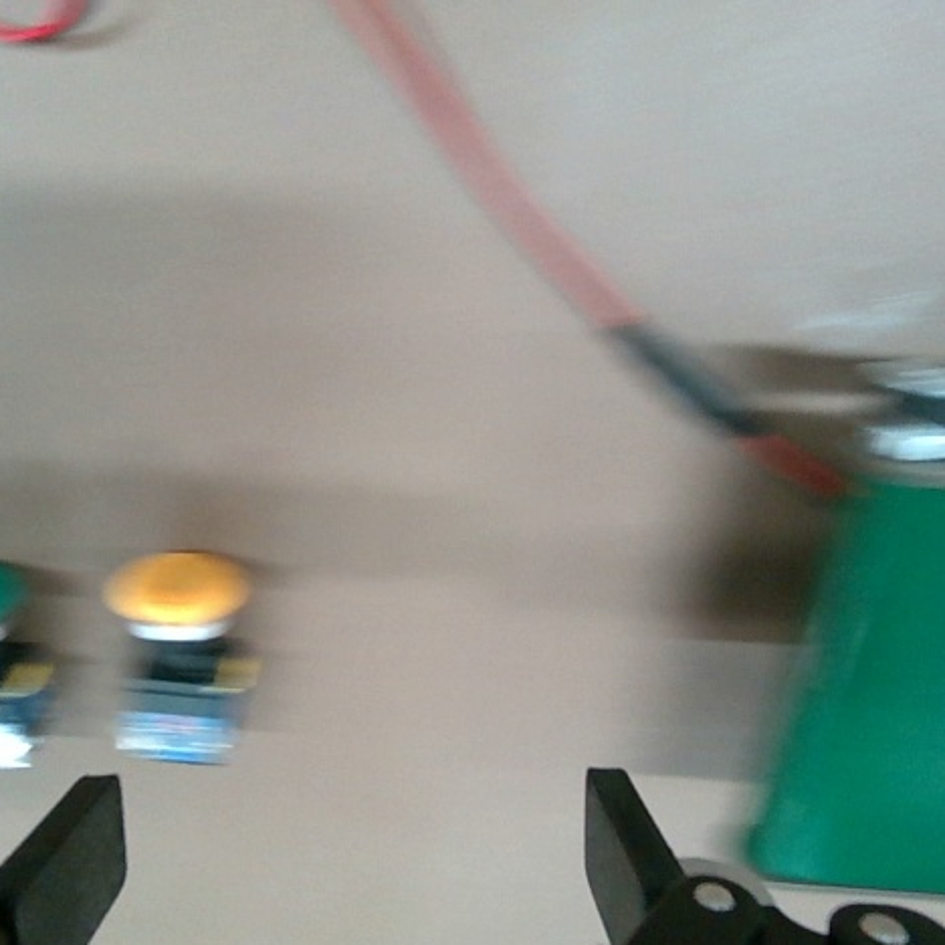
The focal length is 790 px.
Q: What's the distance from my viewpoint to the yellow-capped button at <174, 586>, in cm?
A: I'd say 27.4 cm.
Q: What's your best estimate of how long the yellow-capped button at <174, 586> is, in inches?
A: Around 2.2 in, longest side.
